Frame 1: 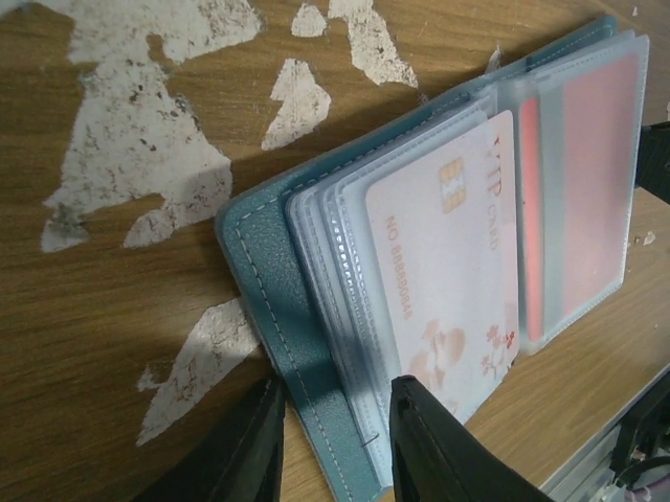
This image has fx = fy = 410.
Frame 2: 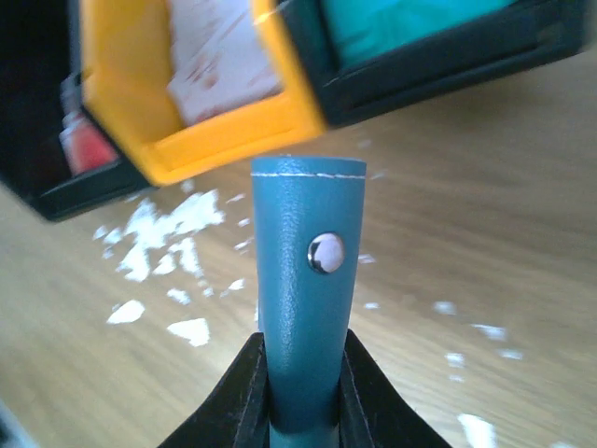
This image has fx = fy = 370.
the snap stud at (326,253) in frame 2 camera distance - 2 in
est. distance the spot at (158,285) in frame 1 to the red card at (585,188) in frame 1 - 5 in
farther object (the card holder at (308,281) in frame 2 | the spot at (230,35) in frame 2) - The spot at (230,35) in frame 2
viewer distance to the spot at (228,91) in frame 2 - 9 in
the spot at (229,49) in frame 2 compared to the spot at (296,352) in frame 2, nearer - The spot at (296,352) in frame 2
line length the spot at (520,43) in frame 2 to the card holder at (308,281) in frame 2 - 6 in
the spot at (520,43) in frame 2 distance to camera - 6 in
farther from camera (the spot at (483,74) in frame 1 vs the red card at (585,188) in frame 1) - The red card at (585,188) in frame 1
